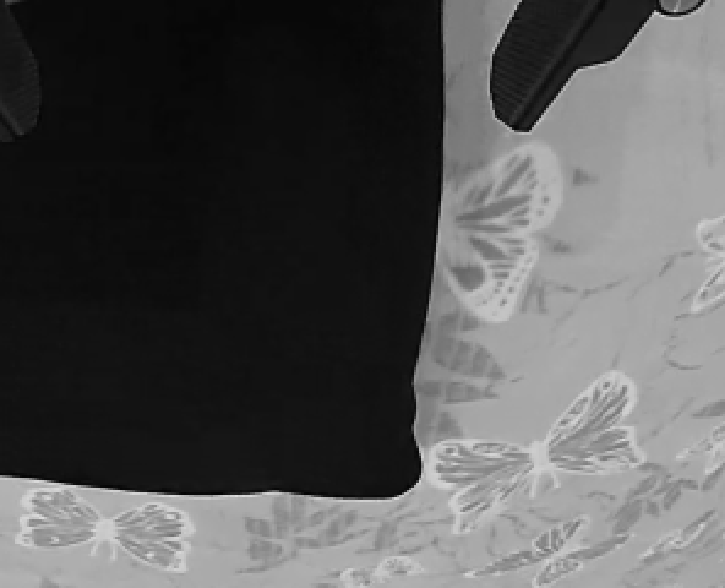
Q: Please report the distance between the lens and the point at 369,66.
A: 154 mm.
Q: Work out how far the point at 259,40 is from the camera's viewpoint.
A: 148 mm.
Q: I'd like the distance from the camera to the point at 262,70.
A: 151 mm.
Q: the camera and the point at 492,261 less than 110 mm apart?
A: No.
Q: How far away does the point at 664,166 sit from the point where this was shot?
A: 240 mm.
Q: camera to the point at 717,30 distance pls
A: 200 mm.
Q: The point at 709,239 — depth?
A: 271 mm.
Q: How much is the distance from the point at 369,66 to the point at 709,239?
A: 206 mm.
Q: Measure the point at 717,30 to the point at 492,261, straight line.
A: 137 mm.
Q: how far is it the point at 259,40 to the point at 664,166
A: 179 mm.
